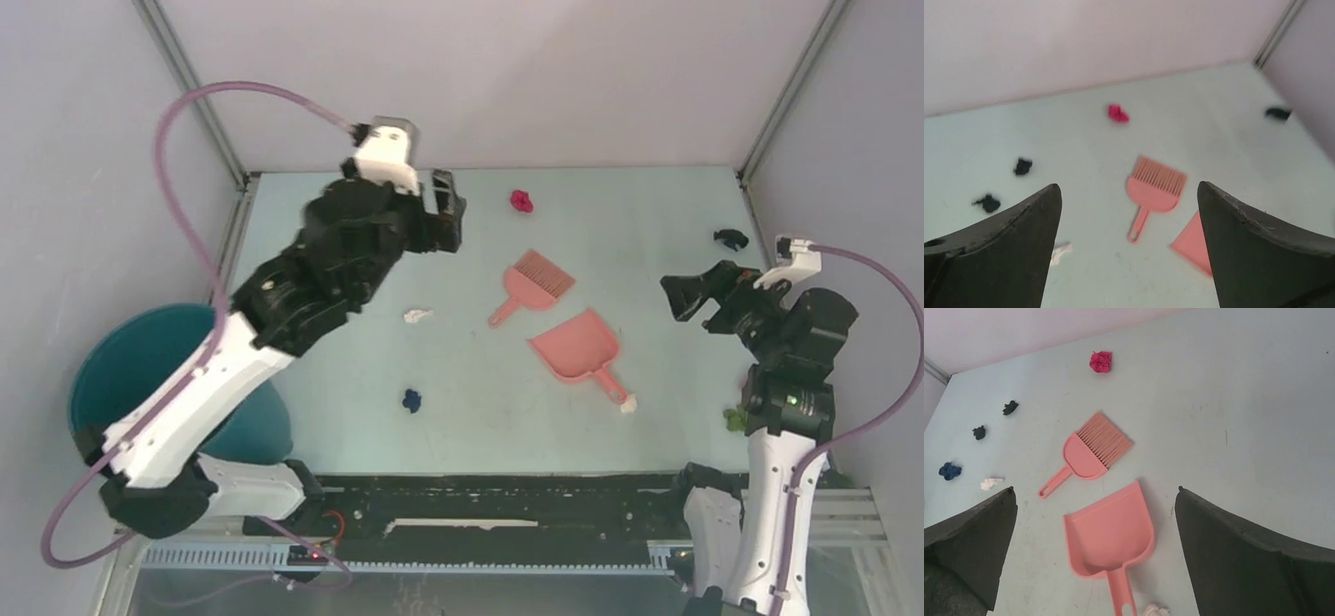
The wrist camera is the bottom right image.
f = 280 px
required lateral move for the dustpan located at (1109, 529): Right.
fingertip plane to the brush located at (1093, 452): 0.257 m.
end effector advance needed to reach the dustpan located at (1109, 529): 0.110 m.
